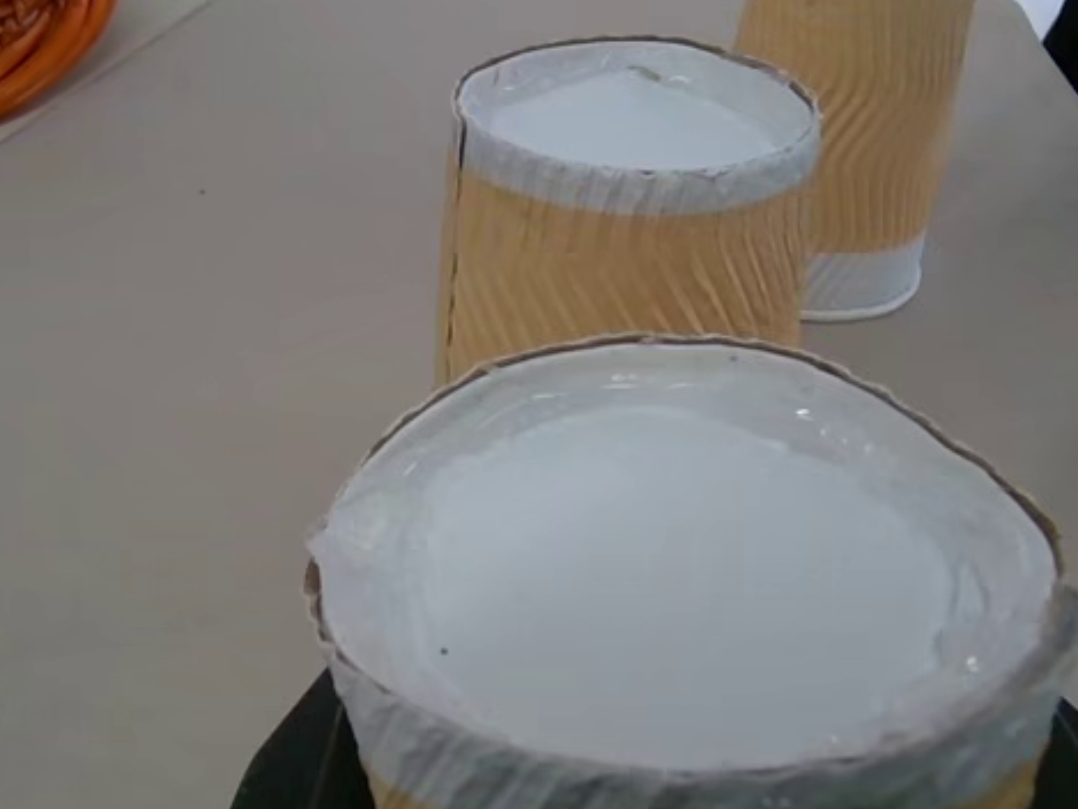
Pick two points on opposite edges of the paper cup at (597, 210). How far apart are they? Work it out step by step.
True size ~ 5.0 cm
Endpoints: (449, 210), (805, 210)
Size in pixels = 805 - 449 = 356 px
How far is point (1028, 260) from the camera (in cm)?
26.8
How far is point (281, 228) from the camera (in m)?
0.257
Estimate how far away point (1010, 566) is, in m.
0.067
